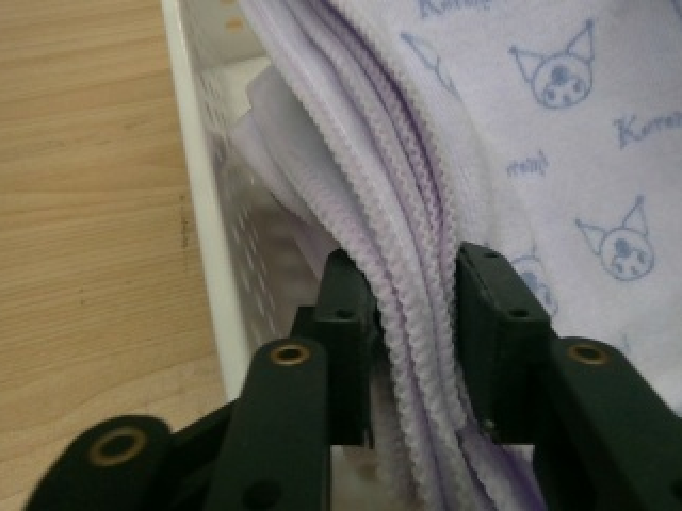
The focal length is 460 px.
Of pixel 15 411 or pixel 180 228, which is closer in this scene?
pixel 15 411

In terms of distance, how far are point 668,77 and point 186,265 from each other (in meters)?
0.196

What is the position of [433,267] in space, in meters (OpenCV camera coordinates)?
(0.019, 0.002, 0.094)

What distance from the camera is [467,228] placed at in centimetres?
10.6

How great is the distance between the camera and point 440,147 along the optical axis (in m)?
0.098

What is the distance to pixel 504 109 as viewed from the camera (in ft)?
0.485

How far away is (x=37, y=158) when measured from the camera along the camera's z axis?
23.3cm

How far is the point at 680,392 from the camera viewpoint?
14.3 cm

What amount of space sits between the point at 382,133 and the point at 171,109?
187 millimetres

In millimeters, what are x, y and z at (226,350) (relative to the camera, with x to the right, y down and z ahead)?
(-20, 17, 83)

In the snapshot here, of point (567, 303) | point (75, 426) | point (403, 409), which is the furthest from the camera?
point (75, 426)

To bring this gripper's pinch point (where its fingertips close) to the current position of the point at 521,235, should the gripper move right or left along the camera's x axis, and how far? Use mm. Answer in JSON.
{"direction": "right", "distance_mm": 40}

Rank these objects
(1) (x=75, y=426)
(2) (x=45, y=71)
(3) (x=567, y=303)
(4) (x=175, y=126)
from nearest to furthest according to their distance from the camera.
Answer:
(3) (x=567, y=303), (1) (x=75, y=426), (4) (x=175, y=126), (2) (x=45, y=71)

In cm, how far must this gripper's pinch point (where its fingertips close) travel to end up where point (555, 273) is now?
6.3

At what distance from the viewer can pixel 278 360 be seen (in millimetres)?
71

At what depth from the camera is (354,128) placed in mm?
95

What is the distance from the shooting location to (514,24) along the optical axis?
148 mm

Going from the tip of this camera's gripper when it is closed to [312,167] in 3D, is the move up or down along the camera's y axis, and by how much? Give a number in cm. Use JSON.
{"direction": "up", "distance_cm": 2.7}

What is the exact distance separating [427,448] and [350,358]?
0.029 m

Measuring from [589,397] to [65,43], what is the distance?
32.7cm

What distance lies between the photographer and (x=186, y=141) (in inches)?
4.90

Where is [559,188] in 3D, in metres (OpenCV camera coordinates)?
(0.073, -0.022, 0.150)

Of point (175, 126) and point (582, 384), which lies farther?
point (175, 126)

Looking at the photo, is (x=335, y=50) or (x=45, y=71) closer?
(x=335, y=50)

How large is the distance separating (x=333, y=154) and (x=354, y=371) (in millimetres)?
47

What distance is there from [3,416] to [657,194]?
0.245 m

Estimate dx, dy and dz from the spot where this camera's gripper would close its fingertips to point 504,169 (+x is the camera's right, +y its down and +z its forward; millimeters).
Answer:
(36, -35, 31)
